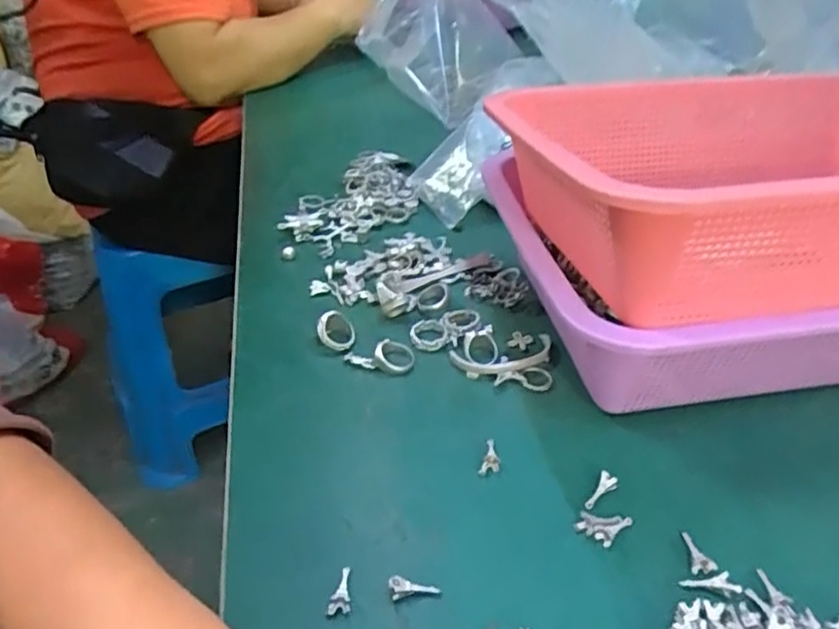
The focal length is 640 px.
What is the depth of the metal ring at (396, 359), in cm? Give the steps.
Opposite edges: (373, 356), (415, 356)
Real size ≈ 2.5 cm
Size in the image = 415 - 373 = 42 px
Distance = focal length * real size / size in the image = 640 * 2.5 / 42 = 38.1 cm
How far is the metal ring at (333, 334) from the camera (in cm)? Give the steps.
Opposite edges: (336, 310), (336, 351)
Real size ≈ 2.6 cm
Size in the image = 351 - 310 = 41 px
Distance = focal length * real size / size in the image = 640 * 2.6 / 41 = 40.6 cm
